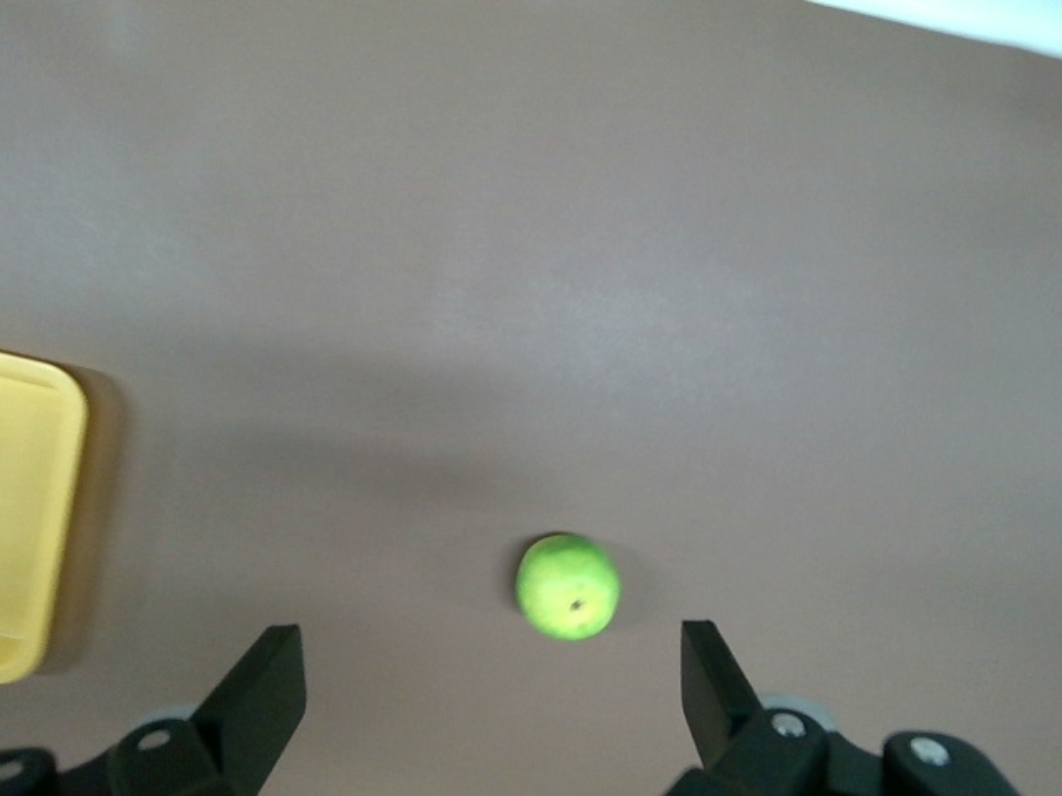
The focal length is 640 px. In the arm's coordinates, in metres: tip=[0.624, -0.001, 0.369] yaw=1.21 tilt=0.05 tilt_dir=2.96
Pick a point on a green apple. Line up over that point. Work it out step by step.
Green apple: pixel (571, 586)
Spot straight below the gripper: (521, 442)
Offset right in the picture: about 0.036 m
Offset up in the picture: about -0.098 m
Picture right, in the arm's axes = (cos(yaw), sin(yaw)) = (cos(1.21), sin(1.21)) = (0.353, 0.936)
Picture up, in the arm's axes = (-sin(yaw), cos(yaw)) = (-0.936, 0.353)
Move = offset right * picture right + offset up * picture up = 0.036 * (0.353, 0.936) + (-0.098) * (-0.936, 0.353) = (0.104, -0.001) m
New position = tip + move = (0.624, -0.001) + (0.104, -0.001) = (0.728, -0.002) m
Distance to move = sqrt(0.104^2 + (-0.001)^2) = 0.104 m
Already lined up (within 0.02 m)? 0.104 >= 0.02, so no
